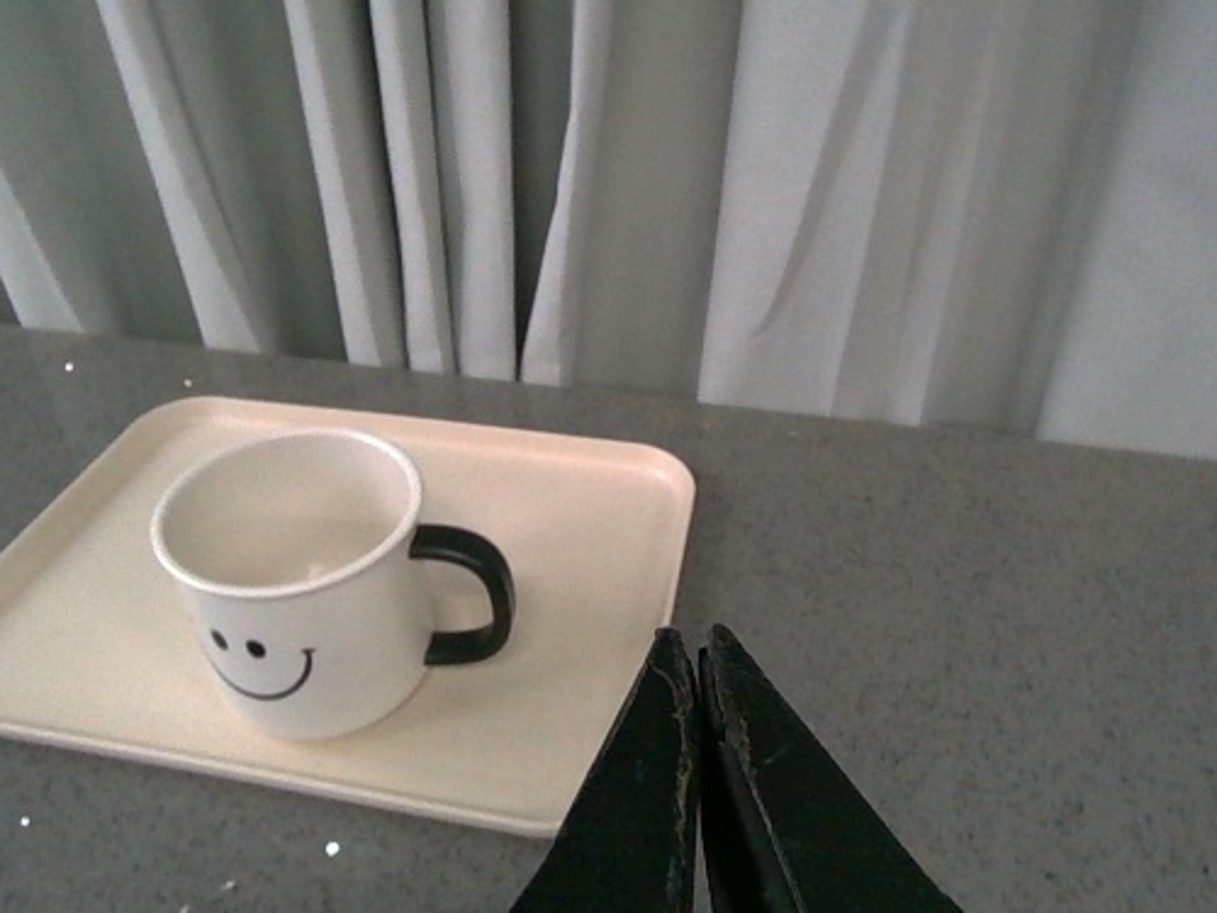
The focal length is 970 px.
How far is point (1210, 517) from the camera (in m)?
0.483
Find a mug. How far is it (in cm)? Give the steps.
Location: (293, 536)
Edge pixels: (259, 438), (403, 698)
Span in pixels = sqrt((403 - 259)^2 + (698 - 438)^2) = 297 px
Actual span: about 11.5 cm
Depth = focal length * actual span / span in pixels = 970 * 11.5 / 297 = 37.6 cm
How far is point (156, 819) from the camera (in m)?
0.343
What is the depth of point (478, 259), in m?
0.533
